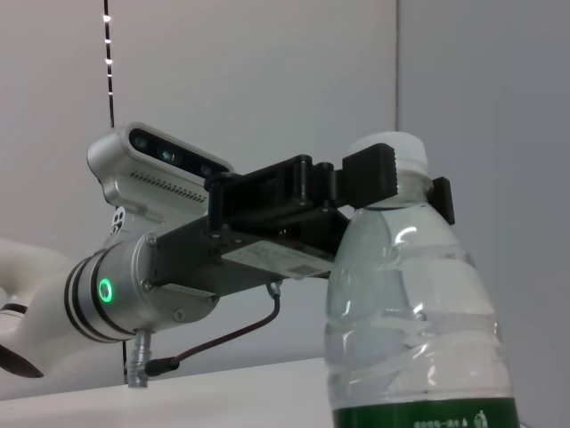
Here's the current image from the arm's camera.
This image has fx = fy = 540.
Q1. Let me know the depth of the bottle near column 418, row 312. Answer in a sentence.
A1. The depth at the bottle near column 418, row 312 is 18.3 centimeters.

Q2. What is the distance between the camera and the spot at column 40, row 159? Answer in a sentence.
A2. The camera is separated from the spot at column 40, row 159 by 67.5 centimeters.

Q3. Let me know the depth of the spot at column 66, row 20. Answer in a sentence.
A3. Along the camera's viewing axis, the spot at column 66, row 20 is 66.9 centimeters out.

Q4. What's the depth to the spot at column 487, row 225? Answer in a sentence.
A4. The estimated depth of the spot at column 487, row 225 from the camera is 61.7 centimeters.

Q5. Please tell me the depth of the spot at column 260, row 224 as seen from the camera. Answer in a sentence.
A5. The z-distance from the camera to the spot at column 260, row 224 is 20.7 centimeters.

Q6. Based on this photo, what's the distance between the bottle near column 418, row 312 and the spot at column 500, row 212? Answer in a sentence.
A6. The segment joining the bottle near column 418, row 312 and the spot at column 500, row 212 has a length of 45.6 centimeters.

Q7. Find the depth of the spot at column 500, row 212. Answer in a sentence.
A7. By my estimate, the spot at column 500, row 212 is 59.7 centimeters from the camera.

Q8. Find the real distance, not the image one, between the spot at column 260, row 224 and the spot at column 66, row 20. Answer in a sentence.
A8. A string stretched from the spot at column 260, row 224 to the spot at column 66, row 20 would measure 58.4 centimeters.

